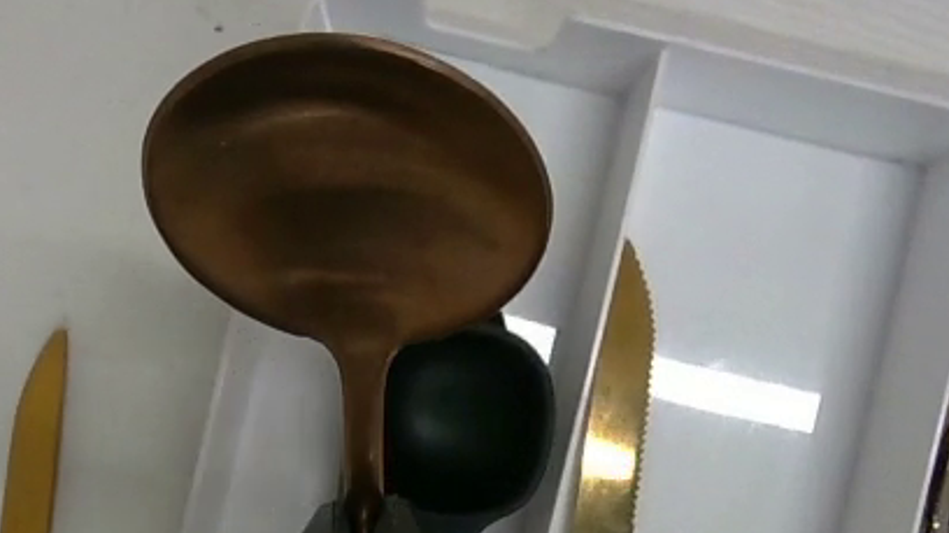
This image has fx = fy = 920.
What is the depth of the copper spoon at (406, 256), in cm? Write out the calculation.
True size ≈ 4.2 cm
Edges: (278, 327), (548, 180)
Size in pixels = sqrt((548 - 278)^2 + (327 - 180)^2) = 307 px
Distance from the camera = focal length * true size / size in pixels = 920 * 4.2 / 307 = 12.6 cm
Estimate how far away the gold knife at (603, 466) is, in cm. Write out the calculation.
True size ≈ 1.5 cm
Edges: (582, 463), (639, 472)
Size in pixels = sqrt((639 - 582)^2 + (472 - 463)^2) = 58 px
Distance from the camera = focal length * true size / size in pixels = 920 * 1.5 / 58 = 23.8 cm
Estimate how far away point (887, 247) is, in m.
0.235
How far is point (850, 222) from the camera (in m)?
0.236
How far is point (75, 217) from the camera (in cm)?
24.0
